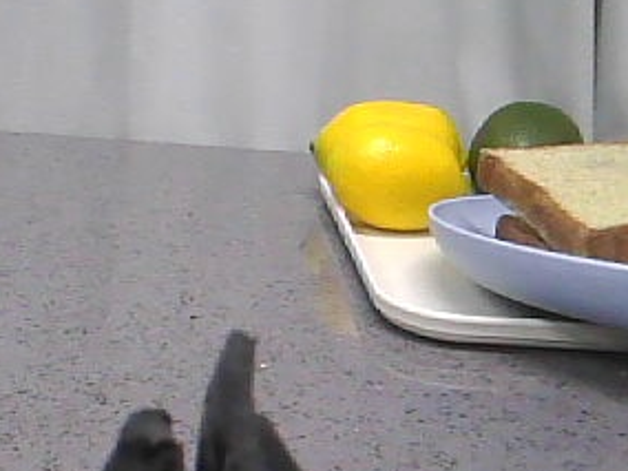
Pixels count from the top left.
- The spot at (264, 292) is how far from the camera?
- 50.1 cm
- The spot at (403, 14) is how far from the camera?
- 78.0 cm
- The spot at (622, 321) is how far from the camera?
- 42.3 cm
